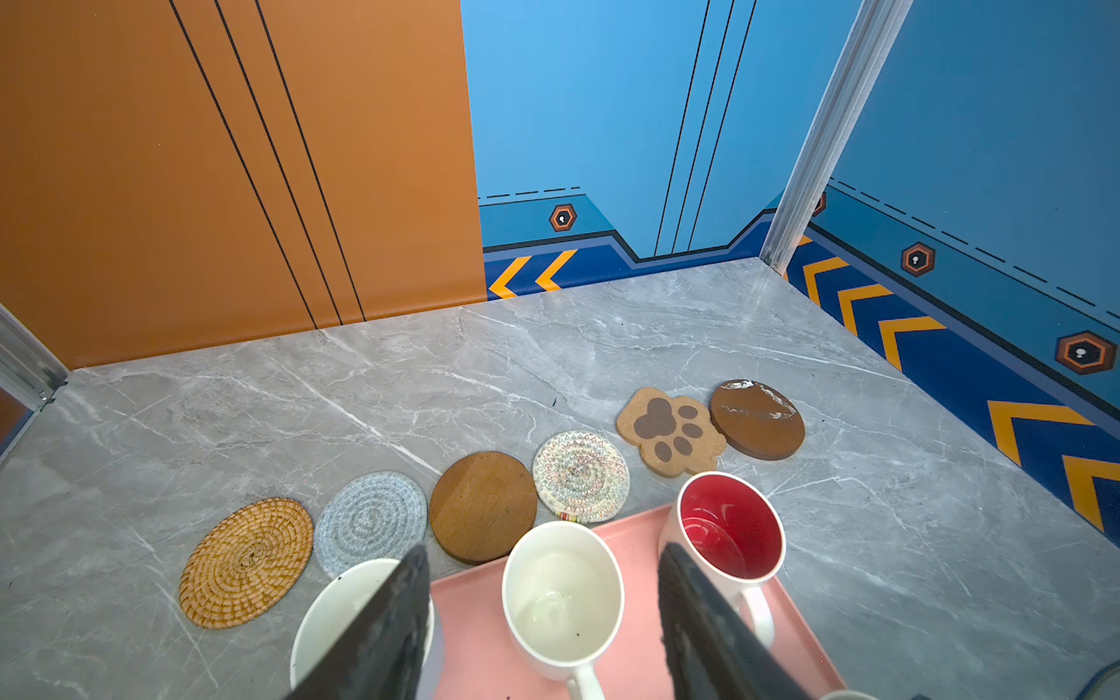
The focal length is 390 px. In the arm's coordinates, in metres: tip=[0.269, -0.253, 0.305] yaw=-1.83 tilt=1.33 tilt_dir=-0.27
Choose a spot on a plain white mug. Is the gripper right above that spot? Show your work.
Plain white mug: at (563, 599)
Going straight down, the gripper lands: below the image
Offset right in the image: about 0.034 m
Offset up in the image: about 0.082 m
Image right, in the arm's axes = (cos(yaw), sin(yaw)) = (cos(-1.83), sin(-1.83)) = (-0.256, -0.967)
Image up, in the arm's axes = (-sin(yaw), cos(yaw)) = (0.967, -0.256)
Move = offset right * image right + offset up * image up = 0.034 * (-0.256, -0.967) + 0.082 * (0.967, -0.256) = (0.071, -0.054) m
Goal = tip + move = (0.269, -0.253) + (0.071, -0.054) = (0.340, -0.307) m
Length of the move = sqrt(0.071^2 + (-0.054)^2) = 0.089 m
Lined up (within 0.02 m)? 0.089 >= 0.02, so no
